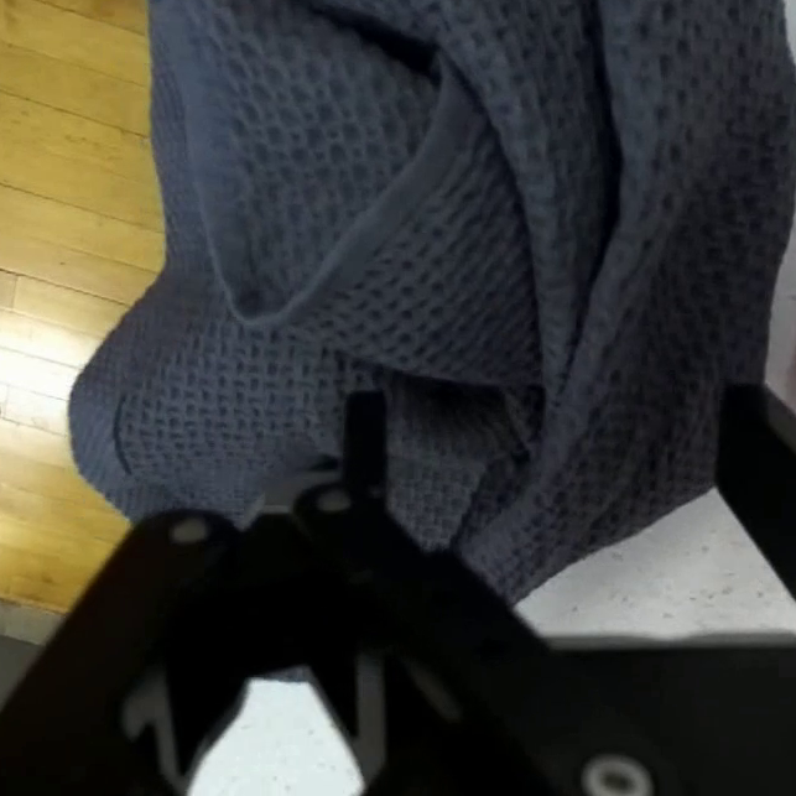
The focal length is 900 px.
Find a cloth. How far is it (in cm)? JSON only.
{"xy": [478, 119], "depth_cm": 16.3}
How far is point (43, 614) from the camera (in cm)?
143.8
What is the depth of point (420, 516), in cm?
24.8
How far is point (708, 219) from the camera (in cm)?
19.0
